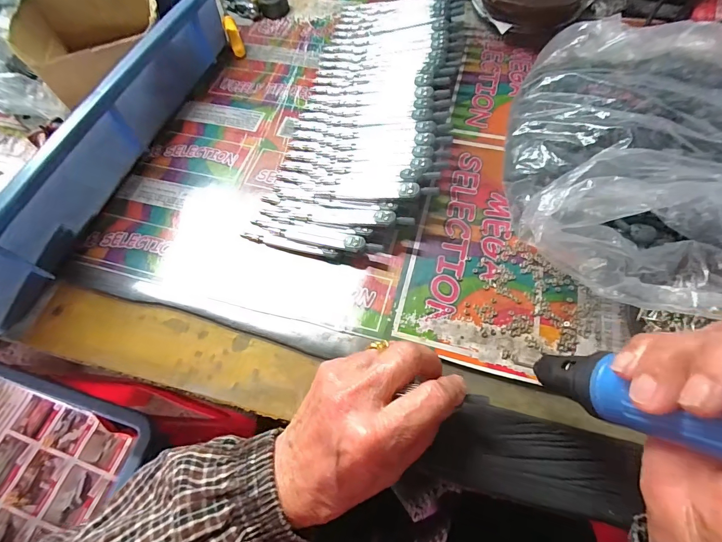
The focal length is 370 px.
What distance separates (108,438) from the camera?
41.7 cm

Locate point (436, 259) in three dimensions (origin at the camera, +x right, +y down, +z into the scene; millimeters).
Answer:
(66, -10, 312)

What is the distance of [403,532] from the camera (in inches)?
24.78

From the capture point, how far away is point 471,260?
310 millimetres

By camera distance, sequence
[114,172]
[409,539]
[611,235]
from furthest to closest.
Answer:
[409,539] → [114,172] → [611,235]

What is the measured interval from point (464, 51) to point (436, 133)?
0.574ft

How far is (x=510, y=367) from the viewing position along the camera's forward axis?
265 mm

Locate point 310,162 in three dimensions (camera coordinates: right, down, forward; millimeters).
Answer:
(-48, -105, 355)

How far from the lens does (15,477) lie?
16.07 inches

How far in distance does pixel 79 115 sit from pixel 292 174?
0.18 metres

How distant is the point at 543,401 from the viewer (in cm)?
25.7

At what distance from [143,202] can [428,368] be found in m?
0.32

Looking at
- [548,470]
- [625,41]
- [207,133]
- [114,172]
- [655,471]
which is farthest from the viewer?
[207,133]

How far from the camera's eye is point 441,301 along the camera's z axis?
0.29 metres

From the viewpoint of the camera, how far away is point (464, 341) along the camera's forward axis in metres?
0.28

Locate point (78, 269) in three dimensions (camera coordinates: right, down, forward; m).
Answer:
(-0.247, -0.001, 0.327)

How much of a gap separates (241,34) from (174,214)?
27.7 centimetres

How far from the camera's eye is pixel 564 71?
334 millimetres

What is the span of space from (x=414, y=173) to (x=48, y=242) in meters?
0.31

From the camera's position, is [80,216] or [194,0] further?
[194,0]

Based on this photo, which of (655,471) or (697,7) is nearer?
(655,471)

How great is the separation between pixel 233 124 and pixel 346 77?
0.443 ft

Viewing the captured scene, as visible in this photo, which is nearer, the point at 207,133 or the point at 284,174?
the point at 284,174
